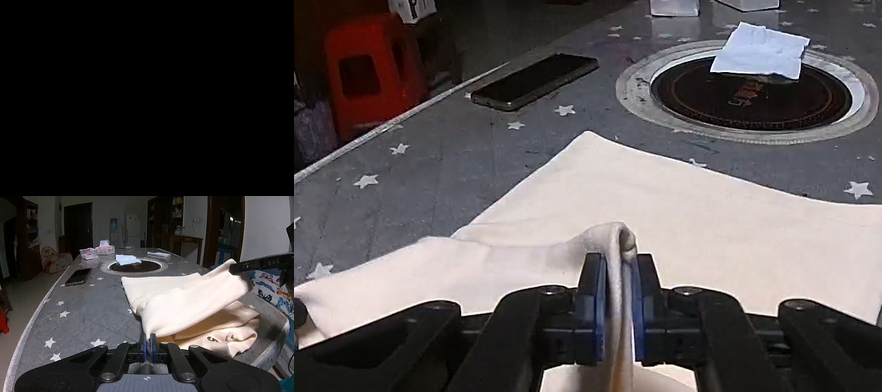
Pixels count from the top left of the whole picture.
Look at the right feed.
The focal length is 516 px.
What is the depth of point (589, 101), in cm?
58.2
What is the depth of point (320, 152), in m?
1.796
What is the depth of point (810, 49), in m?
0.709
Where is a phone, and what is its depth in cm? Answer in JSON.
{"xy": [535, 80], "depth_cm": 62.9}
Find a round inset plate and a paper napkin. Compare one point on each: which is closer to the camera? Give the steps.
Round inset plate: at (748, 97), depth ≈ 58.5 cm
Paper napkin: at (762, 51), depth ≈ 69.1 cm
Depths: 58.5 < 69.1
Closer: round inset plate
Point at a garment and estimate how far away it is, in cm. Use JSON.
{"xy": [755, 197], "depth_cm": 38.1}
